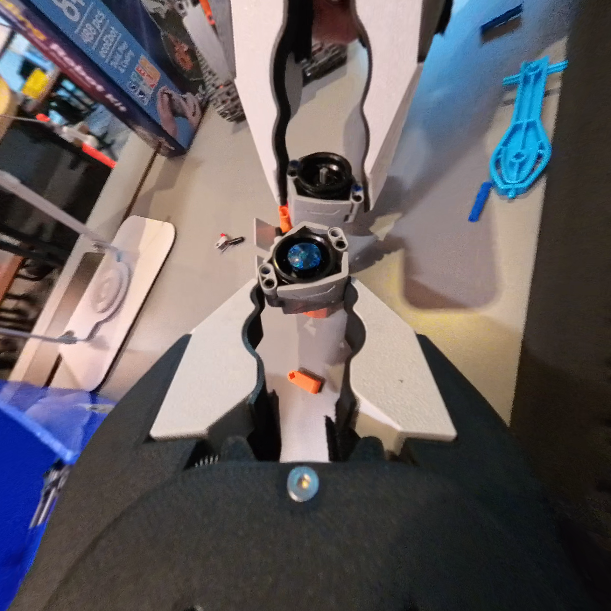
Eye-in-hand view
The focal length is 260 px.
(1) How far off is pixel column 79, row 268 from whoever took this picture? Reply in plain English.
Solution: 455 millimetres, roughly.
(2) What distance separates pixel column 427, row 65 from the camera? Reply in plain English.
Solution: I'd say 207 millimetres.
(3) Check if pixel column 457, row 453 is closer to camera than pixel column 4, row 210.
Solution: Yes.
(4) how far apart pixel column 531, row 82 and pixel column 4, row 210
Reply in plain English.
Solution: Best guess: 1535 millimetres.
